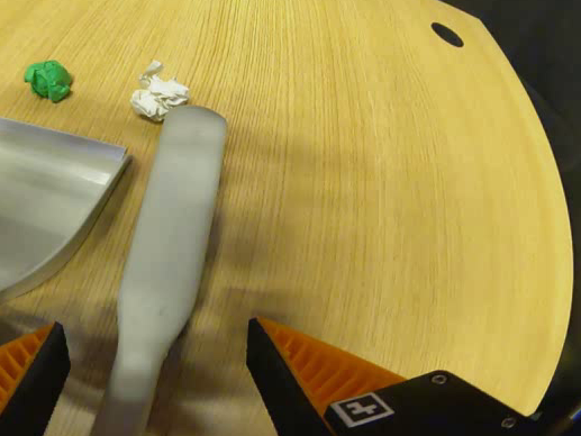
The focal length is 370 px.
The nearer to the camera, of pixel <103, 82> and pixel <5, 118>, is pixel <5, 118>.
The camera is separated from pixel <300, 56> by 30 cm.
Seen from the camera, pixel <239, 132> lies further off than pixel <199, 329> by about 6 cm.
